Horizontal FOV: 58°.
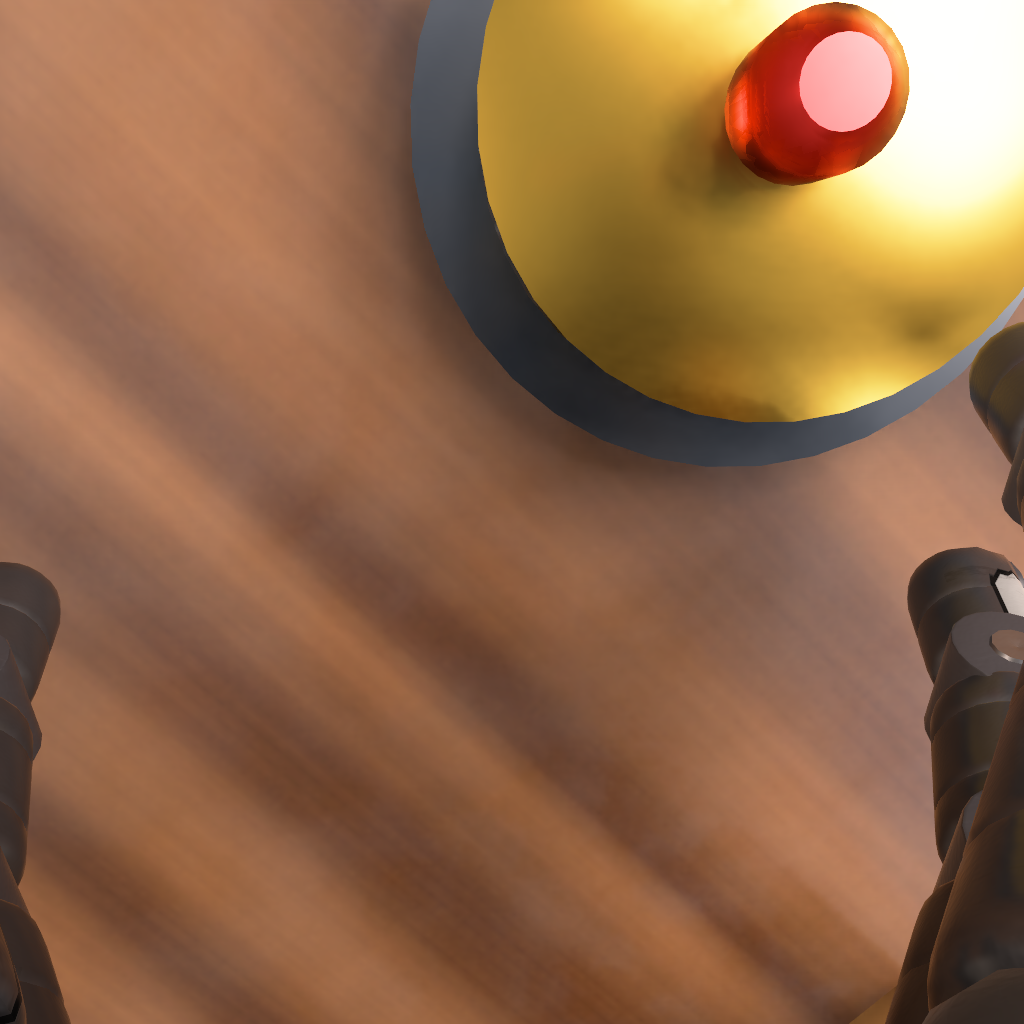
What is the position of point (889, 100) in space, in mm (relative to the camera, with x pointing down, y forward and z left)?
(-49, 111, -45)

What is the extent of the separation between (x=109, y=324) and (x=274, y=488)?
42 millimetres

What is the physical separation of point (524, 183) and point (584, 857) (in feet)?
0.455

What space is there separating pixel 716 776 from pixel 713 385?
0.094 metres

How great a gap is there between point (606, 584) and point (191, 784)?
0.095m

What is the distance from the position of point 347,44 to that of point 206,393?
0.066 m

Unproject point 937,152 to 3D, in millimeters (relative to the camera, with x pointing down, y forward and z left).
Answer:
(-50, 129, -59)

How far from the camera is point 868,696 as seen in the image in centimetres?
19.1

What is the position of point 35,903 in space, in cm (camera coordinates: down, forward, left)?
(8.4, 19.9, 10.2)

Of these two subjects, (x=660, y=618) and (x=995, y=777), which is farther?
(x=660, y=618)

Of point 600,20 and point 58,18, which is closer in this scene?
point 600,20

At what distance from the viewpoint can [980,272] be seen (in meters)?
0.136

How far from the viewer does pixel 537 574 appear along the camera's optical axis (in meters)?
0.183

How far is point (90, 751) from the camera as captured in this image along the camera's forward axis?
0.625 ft

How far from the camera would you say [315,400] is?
6.84 inches

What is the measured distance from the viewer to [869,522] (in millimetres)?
182

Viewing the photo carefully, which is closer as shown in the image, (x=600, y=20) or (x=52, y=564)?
(x=600, y=20)

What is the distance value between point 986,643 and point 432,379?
0.102 metres

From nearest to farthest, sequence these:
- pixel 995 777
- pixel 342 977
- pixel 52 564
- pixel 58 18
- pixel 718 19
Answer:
pixel 995 777 → pixel 718 19 → pixel 58 18 → pixel 52 564 → pixel 342 977

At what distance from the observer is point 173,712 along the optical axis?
0.619 feet

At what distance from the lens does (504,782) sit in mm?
194

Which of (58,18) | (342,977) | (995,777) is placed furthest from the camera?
(342,977)

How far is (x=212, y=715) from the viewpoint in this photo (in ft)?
0.620
